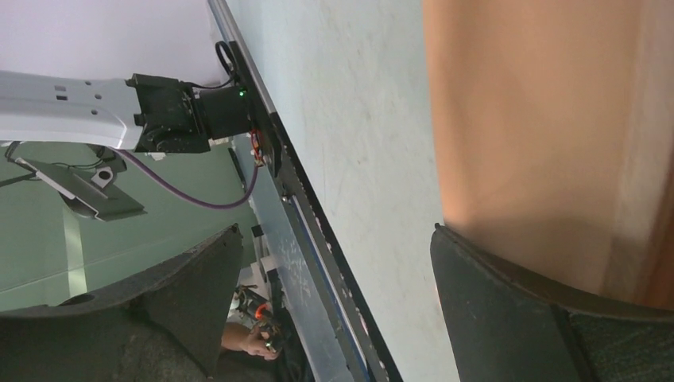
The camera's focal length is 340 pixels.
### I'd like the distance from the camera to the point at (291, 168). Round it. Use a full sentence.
The z-distance from the camera to the point at (291, 168) is 38 cm.

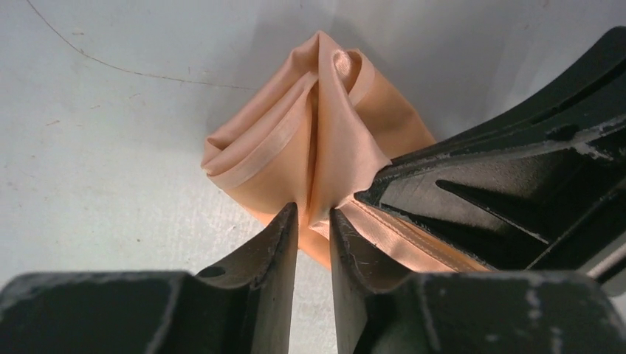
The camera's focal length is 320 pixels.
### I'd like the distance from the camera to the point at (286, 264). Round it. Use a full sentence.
The z-distance from the camera to the point at (286, 264) is 10 cm.

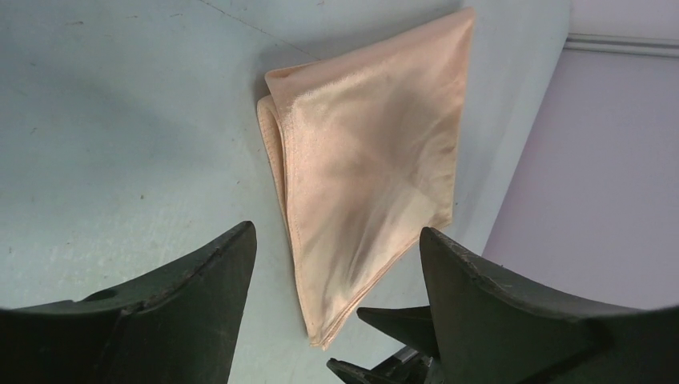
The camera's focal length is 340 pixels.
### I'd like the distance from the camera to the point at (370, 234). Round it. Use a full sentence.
The z-distance from the camera to the point at (370, 234) is 33 cm.

